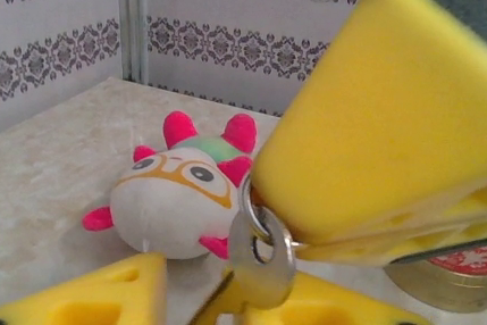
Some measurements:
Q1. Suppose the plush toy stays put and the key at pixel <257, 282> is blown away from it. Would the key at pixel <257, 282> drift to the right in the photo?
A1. Yes

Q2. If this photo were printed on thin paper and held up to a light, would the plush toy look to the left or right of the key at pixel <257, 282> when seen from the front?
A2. Left

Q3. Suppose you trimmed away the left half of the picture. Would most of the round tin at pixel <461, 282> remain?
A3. Yes

